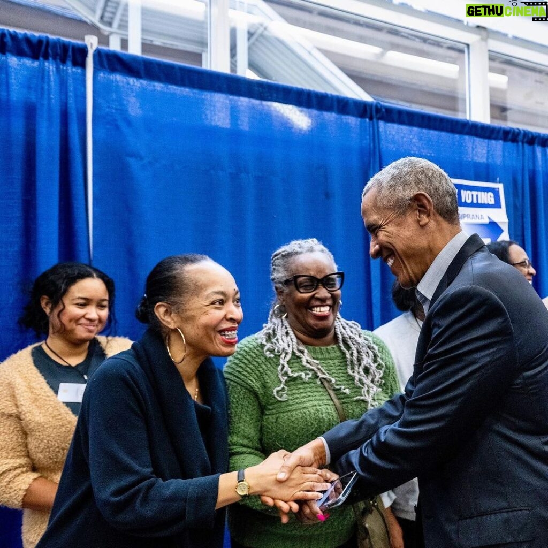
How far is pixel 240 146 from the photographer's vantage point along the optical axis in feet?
10.5

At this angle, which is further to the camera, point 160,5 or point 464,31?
point 464,31

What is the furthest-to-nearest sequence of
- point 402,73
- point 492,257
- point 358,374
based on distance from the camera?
1. point 402,73
2. point 358,374
3. point 492,257

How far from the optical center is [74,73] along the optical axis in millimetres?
2746

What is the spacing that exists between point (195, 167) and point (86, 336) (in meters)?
1.09

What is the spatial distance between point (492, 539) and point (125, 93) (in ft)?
8.01

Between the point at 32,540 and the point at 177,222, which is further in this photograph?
the point at 177,222

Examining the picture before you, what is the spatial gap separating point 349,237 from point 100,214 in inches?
58.1

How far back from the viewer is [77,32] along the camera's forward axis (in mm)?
3354

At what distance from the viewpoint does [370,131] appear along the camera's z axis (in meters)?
3.63

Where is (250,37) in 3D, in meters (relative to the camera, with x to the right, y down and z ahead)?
(-0.15, -1.53, 3.82)

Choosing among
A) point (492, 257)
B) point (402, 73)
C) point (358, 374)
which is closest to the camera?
point (492, 257)

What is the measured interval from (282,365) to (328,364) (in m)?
0.20

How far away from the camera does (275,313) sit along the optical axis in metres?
2.38

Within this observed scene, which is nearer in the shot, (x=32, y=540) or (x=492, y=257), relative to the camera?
(x=492, y=257)

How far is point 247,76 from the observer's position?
3.72 m

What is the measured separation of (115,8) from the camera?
3463 millimetres

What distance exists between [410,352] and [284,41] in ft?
7.90

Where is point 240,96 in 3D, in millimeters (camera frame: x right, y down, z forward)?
(-184, -965, 3207)

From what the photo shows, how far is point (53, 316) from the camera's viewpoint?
241cm

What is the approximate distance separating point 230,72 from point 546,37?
2.90 meters

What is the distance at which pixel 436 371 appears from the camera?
1514 millimetres

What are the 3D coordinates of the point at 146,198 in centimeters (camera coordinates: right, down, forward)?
(-62, -37, 289)
